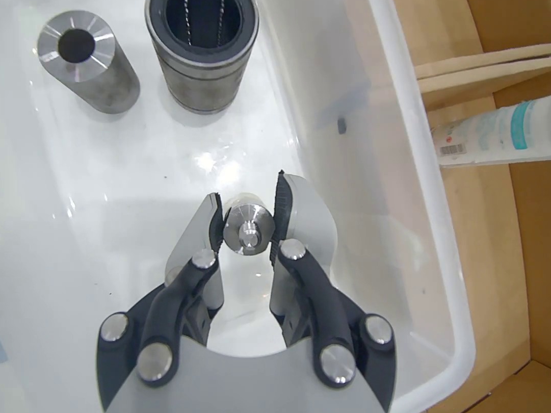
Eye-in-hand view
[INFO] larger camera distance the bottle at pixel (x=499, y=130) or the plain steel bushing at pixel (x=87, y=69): The bottle
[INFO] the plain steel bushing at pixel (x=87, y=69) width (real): 0.036 m
